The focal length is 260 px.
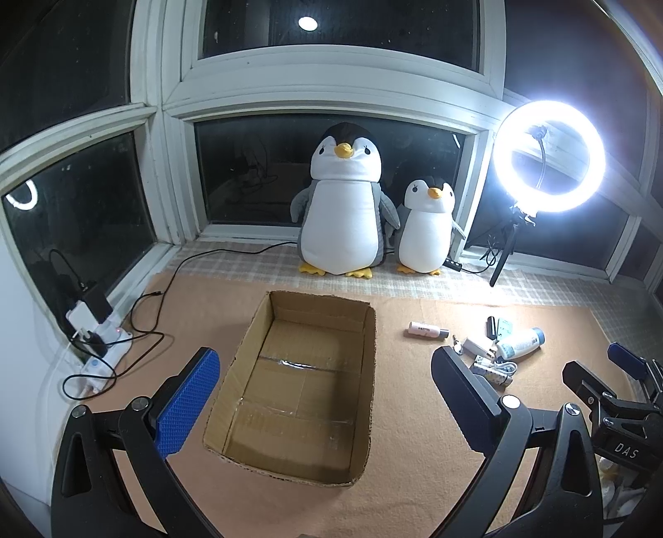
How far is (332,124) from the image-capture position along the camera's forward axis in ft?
1.574

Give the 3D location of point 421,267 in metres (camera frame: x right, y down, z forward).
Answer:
(0.206, -0.018, 0.534)

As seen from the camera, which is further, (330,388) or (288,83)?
(288,83)

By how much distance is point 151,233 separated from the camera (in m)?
0.546

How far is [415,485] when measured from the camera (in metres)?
0.221

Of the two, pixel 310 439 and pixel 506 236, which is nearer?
pixel 310 439

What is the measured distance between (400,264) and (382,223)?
0.357 ft

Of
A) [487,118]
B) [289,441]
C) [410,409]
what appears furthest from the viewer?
[487,118]

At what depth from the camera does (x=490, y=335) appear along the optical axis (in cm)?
40.0

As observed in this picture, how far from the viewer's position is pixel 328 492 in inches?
8.63

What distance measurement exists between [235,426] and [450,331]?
0.385 meters

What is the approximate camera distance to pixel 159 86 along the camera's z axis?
0.353m

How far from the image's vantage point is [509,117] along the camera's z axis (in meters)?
0.300

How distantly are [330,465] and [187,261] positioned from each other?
0.532 m

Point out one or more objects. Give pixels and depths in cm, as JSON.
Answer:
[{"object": "cardboard box", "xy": [365, 413], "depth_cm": 26.9}, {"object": "tan mat", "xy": [414, 474], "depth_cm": 23.3}]

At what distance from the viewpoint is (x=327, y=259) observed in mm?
510

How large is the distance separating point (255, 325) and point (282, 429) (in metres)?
0.150

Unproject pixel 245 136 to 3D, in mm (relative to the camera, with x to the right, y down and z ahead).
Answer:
(-187, -320, 505)
